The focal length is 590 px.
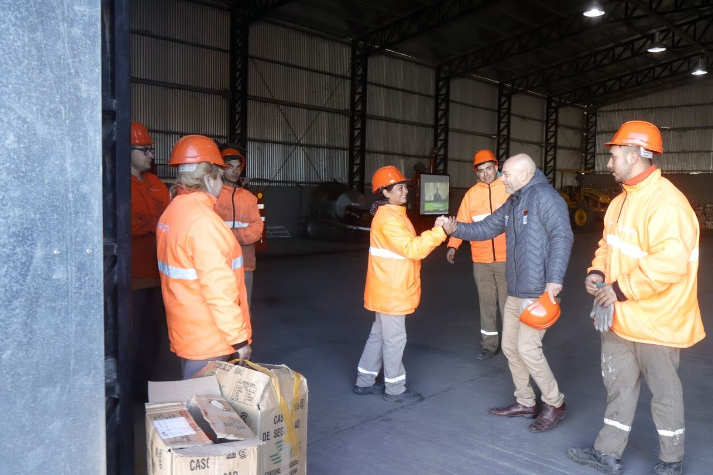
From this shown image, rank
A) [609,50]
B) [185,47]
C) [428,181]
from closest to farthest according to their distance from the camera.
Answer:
[185,47]
[428,181]
[609,50]

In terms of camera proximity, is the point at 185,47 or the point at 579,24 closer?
the point at 185,47

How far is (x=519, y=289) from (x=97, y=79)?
3019 mm

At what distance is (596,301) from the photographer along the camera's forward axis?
3.40m

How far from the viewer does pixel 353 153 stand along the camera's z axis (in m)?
19.1

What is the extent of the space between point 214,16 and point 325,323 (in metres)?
11.0

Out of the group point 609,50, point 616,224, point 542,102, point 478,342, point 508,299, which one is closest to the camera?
point 616,224

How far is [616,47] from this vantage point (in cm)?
2212

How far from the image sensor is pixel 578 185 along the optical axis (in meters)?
23.5

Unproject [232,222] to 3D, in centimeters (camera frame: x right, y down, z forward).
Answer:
(-107, -13, 509)

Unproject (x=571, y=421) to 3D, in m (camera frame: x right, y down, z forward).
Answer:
(1.56, 1.33, 4.27)

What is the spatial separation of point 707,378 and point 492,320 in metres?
1.94

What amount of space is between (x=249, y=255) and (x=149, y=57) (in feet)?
34.8

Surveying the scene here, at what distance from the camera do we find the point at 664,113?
27.9 meters

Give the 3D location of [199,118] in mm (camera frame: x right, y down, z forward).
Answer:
(-4029, -3038, 15117)

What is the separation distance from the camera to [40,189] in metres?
1.85

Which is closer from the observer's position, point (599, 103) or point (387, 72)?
point (387, 72)

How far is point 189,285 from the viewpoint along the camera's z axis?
2965 mm

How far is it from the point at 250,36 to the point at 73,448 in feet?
50.2

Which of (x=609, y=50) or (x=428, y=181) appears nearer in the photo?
(x=428, y=181)

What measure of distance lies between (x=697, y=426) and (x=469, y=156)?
20332 millimetres

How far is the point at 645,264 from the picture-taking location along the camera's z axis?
307 centimetres

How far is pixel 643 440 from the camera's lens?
392 centimetres
